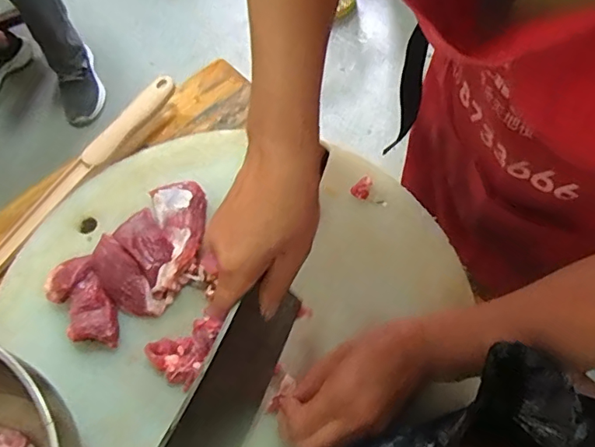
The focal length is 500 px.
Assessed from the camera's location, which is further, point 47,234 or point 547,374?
point 47,234

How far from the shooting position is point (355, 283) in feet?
1.440

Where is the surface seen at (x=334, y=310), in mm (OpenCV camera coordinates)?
(34, 77, 429)

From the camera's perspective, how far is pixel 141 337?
437mm

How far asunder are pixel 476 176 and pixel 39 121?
1494 millimetres

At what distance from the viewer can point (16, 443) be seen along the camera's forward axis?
0.383m

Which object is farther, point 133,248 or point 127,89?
point 127,89

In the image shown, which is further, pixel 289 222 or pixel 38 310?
pixel 38 310

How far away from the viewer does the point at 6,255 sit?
0.480 metres

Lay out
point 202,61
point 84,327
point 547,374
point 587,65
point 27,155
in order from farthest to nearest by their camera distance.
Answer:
point 202,61, point 27,155, point 84,327, point 547,374, point 587,65

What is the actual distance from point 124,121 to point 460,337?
38.1 centimetres

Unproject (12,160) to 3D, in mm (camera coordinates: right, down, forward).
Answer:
(-838, -180, 1554)

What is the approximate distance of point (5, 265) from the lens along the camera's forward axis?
475 mm

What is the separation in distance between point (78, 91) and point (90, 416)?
1.370 meters

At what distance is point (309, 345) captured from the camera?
16.36 inches

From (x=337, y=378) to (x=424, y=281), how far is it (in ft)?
0.421

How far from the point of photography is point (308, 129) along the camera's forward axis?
30.4 cm

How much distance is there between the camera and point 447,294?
42.0cm

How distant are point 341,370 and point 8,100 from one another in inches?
66.11

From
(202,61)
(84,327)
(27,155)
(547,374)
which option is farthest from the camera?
(202,61)

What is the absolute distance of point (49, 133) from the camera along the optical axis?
1555mm

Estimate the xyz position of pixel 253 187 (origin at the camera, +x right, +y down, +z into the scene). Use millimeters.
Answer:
(-26, -21, 311)

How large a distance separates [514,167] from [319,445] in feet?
0.815
